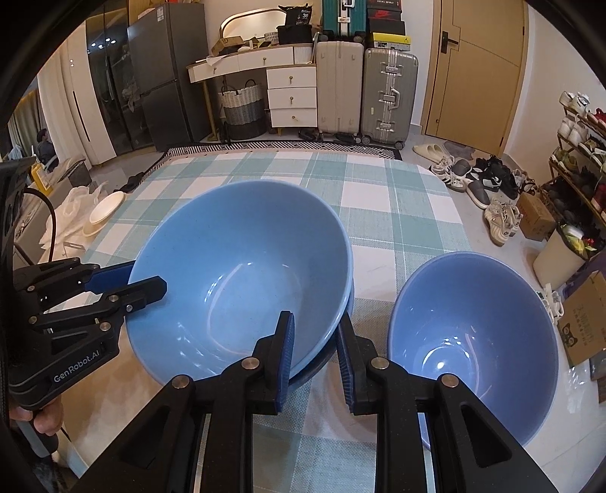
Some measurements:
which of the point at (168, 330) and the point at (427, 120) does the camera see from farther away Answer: The point at (427, 120).
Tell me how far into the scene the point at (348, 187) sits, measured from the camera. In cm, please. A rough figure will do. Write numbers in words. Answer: Forty-two centimetres.
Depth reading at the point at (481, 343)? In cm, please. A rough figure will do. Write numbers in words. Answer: Twenty centimetres.
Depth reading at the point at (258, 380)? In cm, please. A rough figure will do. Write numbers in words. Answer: Seven centimetres.
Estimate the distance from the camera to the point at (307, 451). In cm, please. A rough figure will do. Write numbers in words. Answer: Seventeen centimetres.
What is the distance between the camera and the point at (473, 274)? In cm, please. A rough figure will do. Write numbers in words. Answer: Twenty centimetres.
